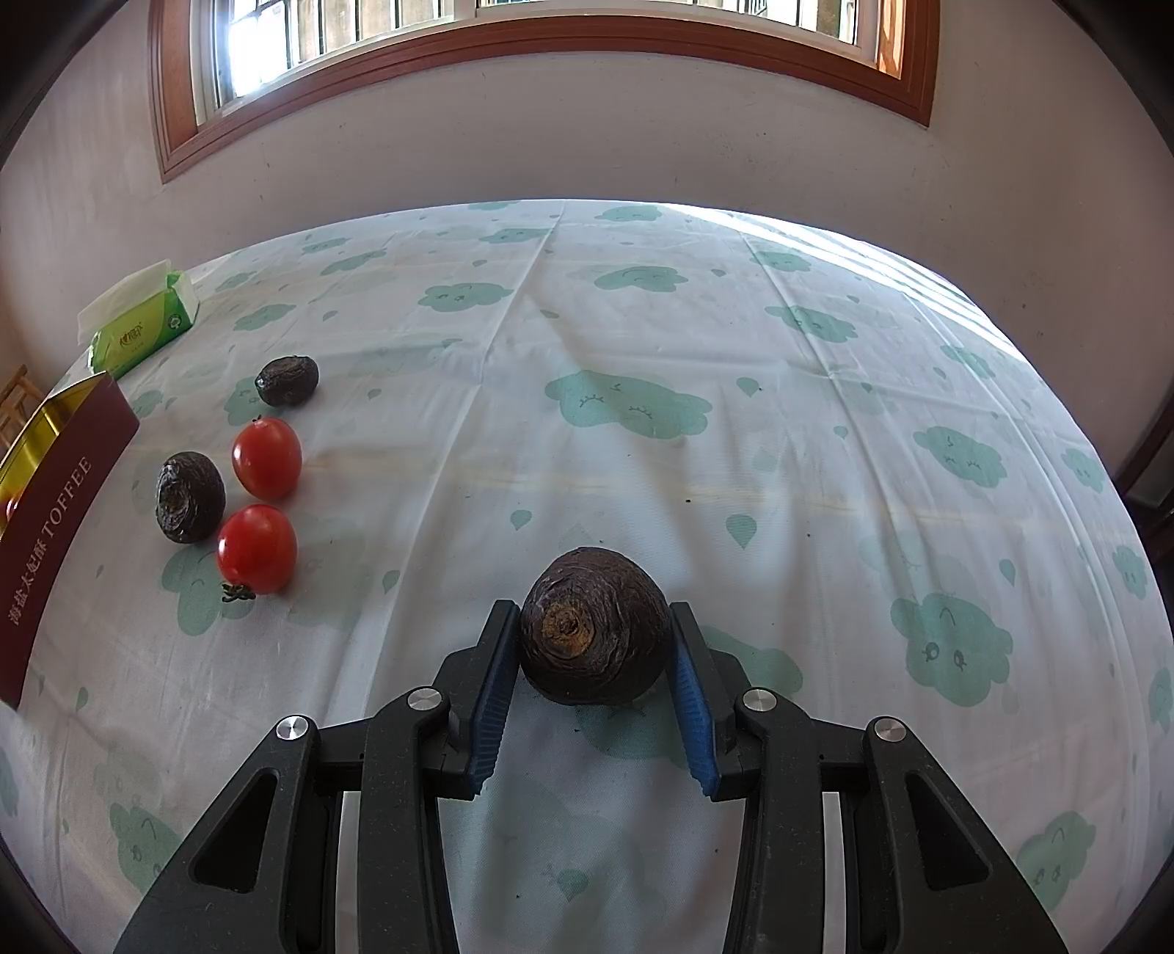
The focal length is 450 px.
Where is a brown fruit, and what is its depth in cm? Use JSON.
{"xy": [595, 624], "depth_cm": 10.2}
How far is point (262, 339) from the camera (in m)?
0.253
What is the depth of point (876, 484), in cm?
16.5
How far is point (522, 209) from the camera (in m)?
0.415
